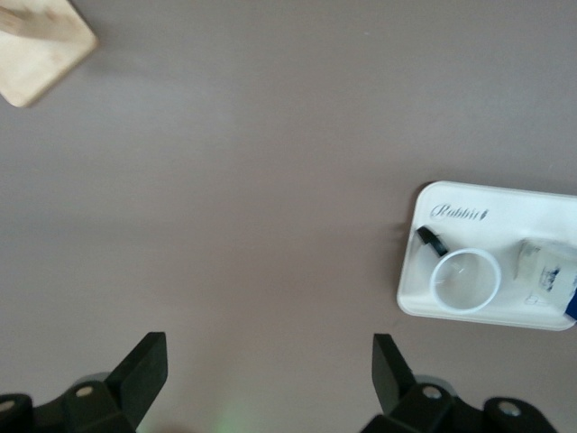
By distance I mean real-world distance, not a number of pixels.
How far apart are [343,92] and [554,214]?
1.250 feet

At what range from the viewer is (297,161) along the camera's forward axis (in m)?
0.526

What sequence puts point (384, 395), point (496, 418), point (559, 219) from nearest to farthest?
point (496, 418), point (384, 395), point (559, 219)

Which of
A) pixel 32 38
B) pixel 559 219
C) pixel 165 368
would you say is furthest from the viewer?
pixel 559 219

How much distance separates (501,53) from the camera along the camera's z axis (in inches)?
19.24

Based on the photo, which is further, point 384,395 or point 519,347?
point 519,347

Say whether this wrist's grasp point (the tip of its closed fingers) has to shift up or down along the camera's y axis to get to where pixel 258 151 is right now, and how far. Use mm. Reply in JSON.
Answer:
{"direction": "up", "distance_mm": 165}

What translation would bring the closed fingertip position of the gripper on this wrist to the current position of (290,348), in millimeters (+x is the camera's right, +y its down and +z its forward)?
(9, 160, 438)

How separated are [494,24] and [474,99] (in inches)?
3.93

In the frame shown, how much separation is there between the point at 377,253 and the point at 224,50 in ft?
1.243

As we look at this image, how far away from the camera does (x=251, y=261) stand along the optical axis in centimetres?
56.5

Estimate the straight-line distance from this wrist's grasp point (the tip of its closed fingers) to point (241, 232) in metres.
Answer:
0.398

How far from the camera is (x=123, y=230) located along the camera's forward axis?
1.819 feet

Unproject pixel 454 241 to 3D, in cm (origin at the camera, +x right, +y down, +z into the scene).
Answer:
(25.9, 3.4, 55.1)

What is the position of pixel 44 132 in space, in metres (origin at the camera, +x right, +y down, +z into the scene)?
(-0.370, -0.132, 0.519)

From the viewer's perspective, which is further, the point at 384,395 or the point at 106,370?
the point at 106,370

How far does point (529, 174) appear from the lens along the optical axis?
1.735 feet

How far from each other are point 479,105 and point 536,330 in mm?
394

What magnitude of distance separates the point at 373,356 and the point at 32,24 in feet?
1.972

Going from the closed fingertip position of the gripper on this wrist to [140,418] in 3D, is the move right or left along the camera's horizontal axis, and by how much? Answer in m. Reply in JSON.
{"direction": "left", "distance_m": 0.045}

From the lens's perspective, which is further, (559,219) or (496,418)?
(559,219)

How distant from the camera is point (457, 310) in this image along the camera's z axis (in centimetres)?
49.2

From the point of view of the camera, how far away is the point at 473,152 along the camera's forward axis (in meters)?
0.522

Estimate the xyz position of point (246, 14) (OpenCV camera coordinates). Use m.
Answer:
(-0.062, -0.284, 0.479)

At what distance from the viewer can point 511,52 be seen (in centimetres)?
48.8

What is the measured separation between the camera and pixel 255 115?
0.512 m

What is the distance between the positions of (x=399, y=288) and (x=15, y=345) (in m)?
0.667
